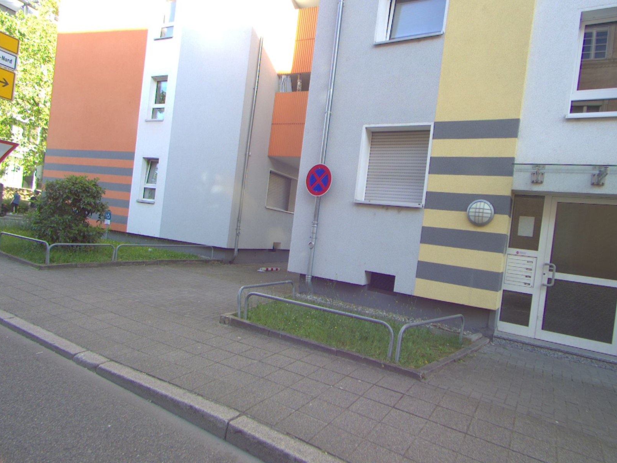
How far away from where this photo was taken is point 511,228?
5.92 metres

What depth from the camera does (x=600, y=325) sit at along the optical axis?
5257 mm

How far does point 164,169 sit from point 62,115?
628 cm

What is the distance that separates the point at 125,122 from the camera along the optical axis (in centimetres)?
1434

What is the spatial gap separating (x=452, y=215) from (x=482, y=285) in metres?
1.13

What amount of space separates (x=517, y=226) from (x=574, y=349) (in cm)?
188

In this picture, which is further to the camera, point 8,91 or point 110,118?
point 110,118

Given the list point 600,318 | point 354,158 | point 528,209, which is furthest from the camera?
point 354,158

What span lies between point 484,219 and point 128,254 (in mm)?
8715

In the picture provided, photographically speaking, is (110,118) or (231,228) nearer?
(231,228)

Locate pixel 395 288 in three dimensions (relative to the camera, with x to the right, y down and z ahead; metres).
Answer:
(1.49, 0.94, 6.41)

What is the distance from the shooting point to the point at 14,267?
809cm

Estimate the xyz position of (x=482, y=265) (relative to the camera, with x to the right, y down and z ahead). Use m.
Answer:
(2.67, 0.50, 5.73)

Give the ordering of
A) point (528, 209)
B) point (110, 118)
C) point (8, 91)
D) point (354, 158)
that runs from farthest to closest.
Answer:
1. point (110, 118)
2. point (8, 91)
3. point (354, 158)
4. point (528, 209)

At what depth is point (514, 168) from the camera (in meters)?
5.57

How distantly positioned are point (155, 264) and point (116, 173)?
5990 millimetres

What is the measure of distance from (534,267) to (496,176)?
149 cm

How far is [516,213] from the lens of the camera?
5.90 metres

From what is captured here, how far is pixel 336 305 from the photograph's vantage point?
683cm

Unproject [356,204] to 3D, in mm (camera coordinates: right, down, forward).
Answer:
(878, -466, 6924)

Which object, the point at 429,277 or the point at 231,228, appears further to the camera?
the point at 231,228

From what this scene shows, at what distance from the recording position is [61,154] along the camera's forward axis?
1596cm

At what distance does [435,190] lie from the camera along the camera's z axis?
6.18 metres
